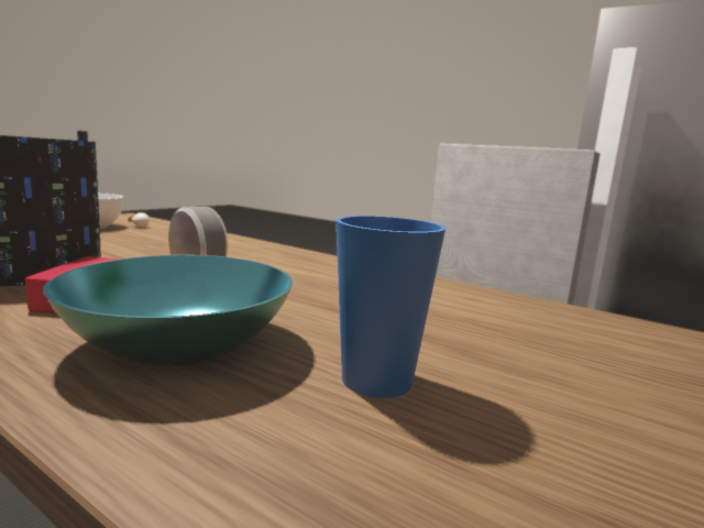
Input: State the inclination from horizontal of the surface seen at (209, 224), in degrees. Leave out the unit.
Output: 51
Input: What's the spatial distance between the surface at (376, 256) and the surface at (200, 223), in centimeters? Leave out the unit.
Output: 30.2
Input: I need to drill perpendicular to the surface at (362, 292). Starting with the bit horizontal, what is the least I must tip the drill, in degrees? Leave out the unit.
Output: 6
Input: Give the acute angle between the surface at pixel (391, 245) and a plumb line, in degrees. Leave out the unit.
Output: 5
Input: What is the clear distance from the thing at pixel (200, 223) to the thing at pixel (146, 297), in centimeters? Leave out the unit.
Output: 7.3
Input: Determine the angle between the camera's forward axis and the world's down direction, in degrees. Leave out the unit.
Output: 77
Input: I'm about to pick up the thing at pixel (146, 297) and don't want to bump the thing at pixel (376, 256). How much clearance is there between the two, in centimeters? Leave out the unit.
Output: 4.3
